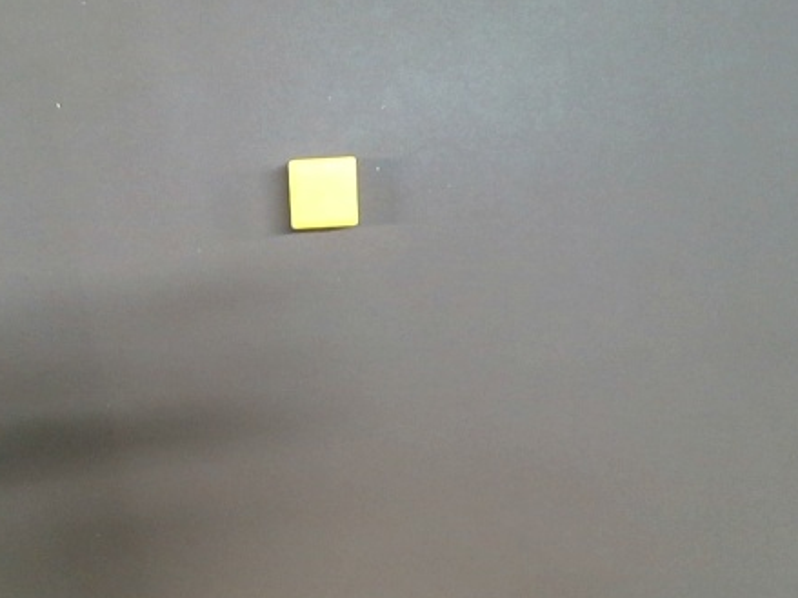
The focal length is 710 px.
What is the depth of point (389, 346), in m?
0.594
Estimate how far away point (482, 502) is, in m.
0.631
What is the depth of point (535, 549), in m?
0.644
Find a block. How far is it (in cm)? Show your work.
Location: (322, 184)
Opposite edges: (322, 159), (325, 228)
Apparent span = sqrt((325 - 322)^2 + (228 - 159)^2) = 69 px
Actual span ≈ 5.0 cm
Depth = focal length * actual span / apparent span = 710 * 5.0 / 69 = 51.4 cm
